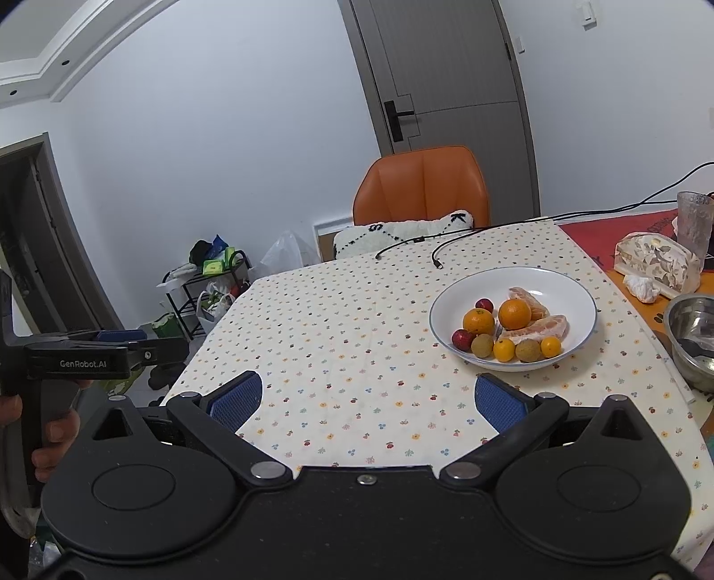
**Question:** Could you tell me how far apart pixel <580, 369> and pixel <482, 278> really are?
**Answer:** Approximately 198 mm

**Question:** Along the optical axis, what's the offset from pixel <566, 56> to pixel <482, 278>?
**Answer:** Approximately -455 mm

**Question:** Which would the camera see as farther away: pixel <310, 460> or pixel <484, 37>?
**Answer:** Pixel <484, 37>

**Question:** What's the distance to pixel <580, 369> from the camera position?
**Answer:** Approximately 302 mm

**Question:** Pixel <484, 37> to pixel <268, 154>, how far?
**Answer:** Approximately 1442 mm

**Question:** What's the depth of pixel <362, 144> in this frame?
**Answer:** Approximately 1743 mm

